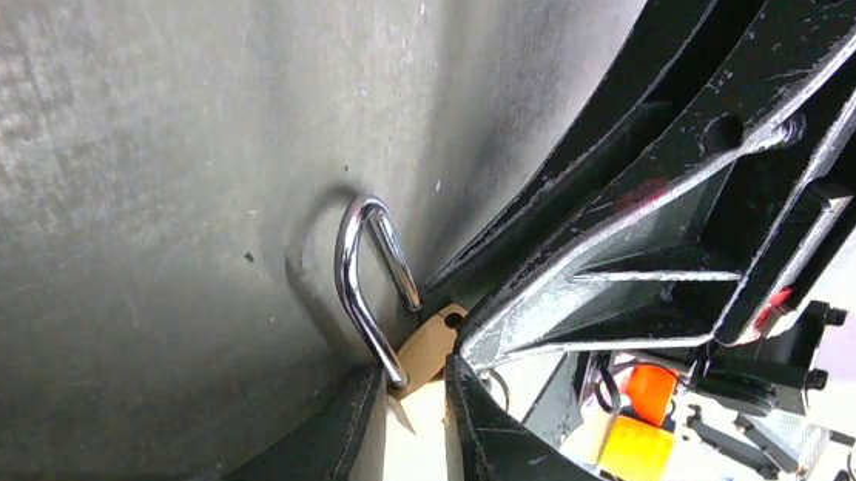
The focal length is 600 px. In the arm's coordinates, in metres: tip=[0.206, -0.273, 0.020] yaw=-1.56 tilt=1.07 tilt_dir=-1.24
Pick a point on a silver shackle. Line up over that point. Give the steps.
Silver shackle: at (370, 282)
Where the gripper would land: (412, 372)
Gap right in the image ≈ -0.002 m
Gap up in the image ≈ 0.025 m
Image right, in the arm's axes = (cos(yaw), sin(yaw)) = (cos(-1.56), sin(-1.56)) = (0.011, -1.000)
Image up, in the arm's axes = (-sin(yaw), cos(yaw)) = (1.000, 0.011)
Move = gap right × image right + gap up × image up = -0.002 × (0.011, -1.000) + 0.025 × (1.000, 0.011) = (0.025, 0.002) m
Goal = tip + move = (0.206, -0.273) + (0.025, 0.002) = (0.231, -0.271) m
Distance to move = √(0.025² + 0.002²) = 0.025 m
Lined up before moving (within 0.02 m)? 0.025 ≥ 0.02, so no
